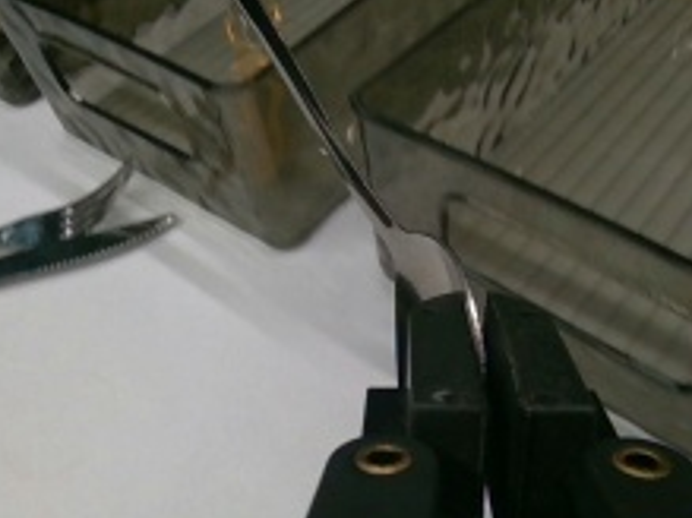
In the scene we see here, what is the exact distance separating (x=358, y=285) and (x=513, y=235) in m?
0.071

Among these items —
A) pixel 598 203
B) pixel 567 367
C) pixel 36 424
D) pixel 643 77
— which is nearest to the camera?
pixel 567 367

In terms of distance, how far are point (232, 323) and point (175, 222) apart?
0.061 metres

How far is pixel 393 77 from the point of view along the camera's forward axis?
206 mm

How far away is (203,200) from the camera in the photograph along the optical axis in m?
0.283

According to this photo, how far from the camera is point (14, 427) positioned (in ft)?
0.780

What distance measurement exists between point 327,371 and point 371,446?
0.534 ft

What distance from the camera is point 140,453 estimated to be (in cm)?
22.3

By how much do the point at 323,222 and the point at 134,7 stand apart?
159 millimetres

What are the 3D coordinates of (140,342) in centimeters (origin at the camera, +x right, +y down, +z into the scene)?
(-7.3, 3.0, 25.2)

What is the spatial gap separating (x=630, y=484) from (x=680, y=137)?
0.252m

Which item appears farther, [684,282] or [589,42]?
[589,42]

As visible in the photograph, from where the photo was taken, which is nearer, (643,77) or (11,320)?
(11,320)

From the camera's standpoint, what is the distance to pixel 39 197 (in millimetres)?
313

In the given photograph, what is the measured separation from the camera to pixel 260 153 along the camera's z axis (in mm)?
234

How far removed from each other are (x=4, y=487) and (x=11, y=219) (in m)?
0.126

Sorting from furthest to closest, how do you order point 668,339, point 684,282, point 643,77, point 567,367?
point 643,77, point 668,339, point 684,282, point 567,367

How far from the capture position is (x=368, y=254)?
0.262m

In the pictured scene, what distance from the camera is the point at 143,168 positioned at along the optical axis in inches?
11.94

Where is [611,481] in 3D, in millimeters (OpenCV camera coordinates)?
(25, 21, 63)

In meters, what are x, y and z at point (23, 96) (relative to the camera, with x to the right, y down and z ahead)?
(-0.157, -0.080, 0.356)

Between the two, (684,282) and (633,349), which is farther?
(633,349)

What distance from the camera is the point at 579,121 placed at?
0.291 meters
